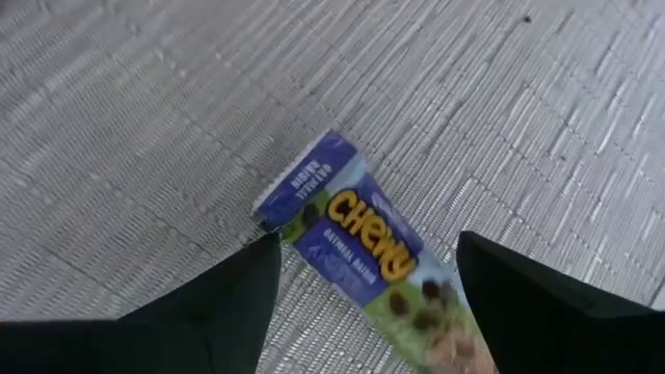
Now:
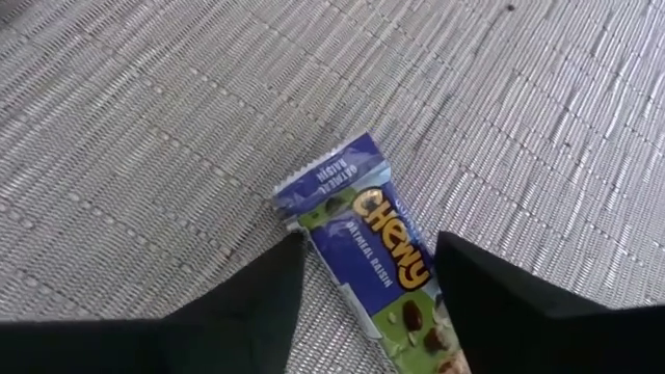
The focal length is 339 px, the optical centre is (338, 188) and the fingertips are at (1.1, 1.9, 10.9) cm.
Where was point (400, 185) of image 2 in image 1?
[408, 188]
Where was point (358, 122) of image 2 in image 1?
[376, 122]
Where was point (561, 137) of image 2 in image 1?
[558, 151]
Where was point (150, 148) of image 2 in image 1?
[172, 132]
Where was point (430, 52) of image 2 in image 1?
[448, 57]
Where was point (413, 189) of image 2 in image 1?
[420, 191]
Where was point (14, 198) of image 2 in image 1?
[35, 175]
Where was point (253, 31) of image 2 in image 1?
[279, 19]
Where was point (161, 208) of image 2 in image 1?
[181, 193]
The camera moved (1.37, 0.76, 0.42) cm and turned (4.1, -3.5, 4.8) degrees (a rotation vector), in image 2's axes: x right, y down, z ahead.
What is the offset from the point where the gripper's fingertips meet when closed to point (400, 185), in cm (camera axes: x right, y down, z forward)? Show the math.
Same point in image 1: (408, 188)
Lens distortion: small
Without the rotation = (408, 188) rotated by (-4.1, 3.5, -4.8) degrees = (431, 206)
Parallax in x = 431 − 400 = 31 px
Pixels from centre = 431 − 338 = 93 px
Depth = (focal length × move right − pixels from centre × move ahead) / parallax = (339 × 1.37 − 93 × 0.42) / 31 = (464.43 − 39.06) / 31 = 425.37 / 31 = 13.7 cm
Right of the camera = (x − centre x) × depth / focal length = (400 − 338) × 13.7 / 339 = 2.5 cm
Down from the camera = (y − centre y) × depth / focal length = (185 − 188) × 13.7 / 339 = -0.1 cm
Offset = (right, down, depth) − fingertips = (2.5, -0.1, 13.7) − (1.1, 1.9, 10.9) = (1.4, -2.0, 2.8) cm
Is that point where the fingertips would close? no
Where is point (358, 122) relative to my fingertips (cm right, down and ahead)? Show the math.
Same point in image 1: (376, 122)
Lens distortion: small
Without the rotation = (376, 122) rotated by (-4.1, 3.5, -4.8) degrees = (392, 143)
Parallax in x = 392 − 358 = 34 px
Pixels from centre = 392 − 338 = 54 px
Depth = (focal length × move right − pixels from centre × move ahead) / parallax = (339 × 1.37 − 54 × 0.42) / 34 = (464.43 − 22.68) / 34 = 441.75 / 34 = 13.0 cm
Right of the camera = (x − centre x) × depth / focal length = (358 − 338) × 13.0 / 339 = 0.8 cm
Down from the camera = (y − centre y) × depth / focal length = (122 − 188) × 13.0 / 339 = -2.5 cm
Offset = (right, down, depth) − fingertips = (0.8, -2.5, 13.0) − (1.1, 1.9, 10.9) = (-0.3, -4.4, 2.1) cm
Is that point where the fingertips would close? no
